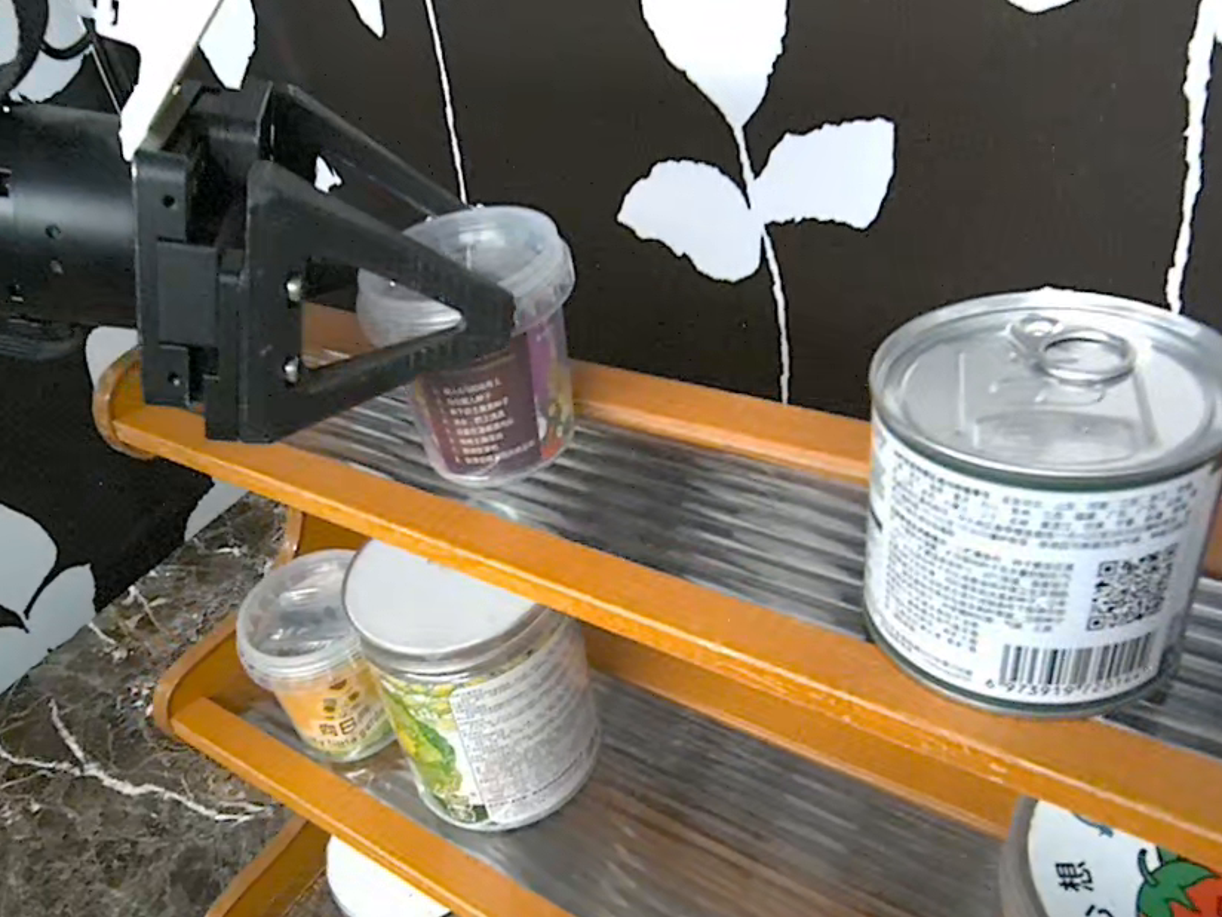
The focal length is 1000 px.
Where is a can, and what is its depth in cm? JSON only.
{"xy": [1056, 407], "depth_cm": 21.1}
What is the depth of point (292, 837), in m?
0.566
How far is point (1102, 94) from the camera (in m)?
0.414
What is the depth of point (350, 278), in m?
0.321
